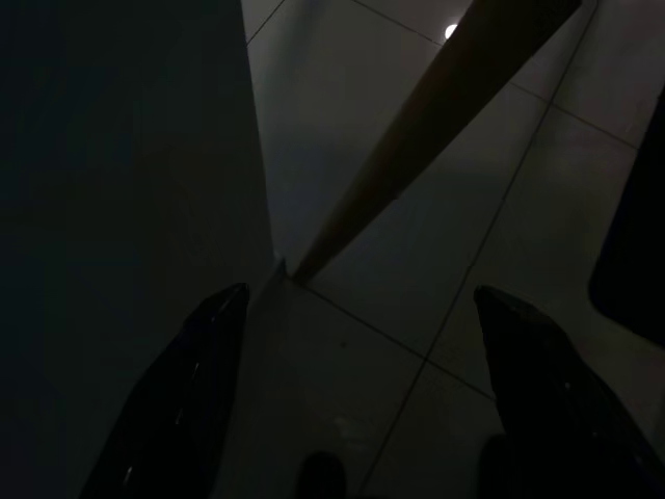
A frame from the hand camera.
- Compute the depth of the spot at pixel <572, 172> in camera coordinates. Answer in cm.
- 84 centimetres.
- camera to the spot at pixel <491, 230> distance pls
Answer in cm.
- 79 centimetres.
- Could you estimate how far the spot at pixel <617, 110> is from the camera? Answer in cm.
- 88 centimetres.
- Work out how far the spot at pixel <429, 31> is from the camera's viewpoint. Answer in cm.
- 88 centimetres.
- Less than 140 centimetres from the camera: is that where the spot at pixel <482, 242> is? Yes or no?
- Yes.
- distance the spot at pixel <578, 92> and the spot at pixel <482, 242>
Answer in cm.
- 41 centimetres.
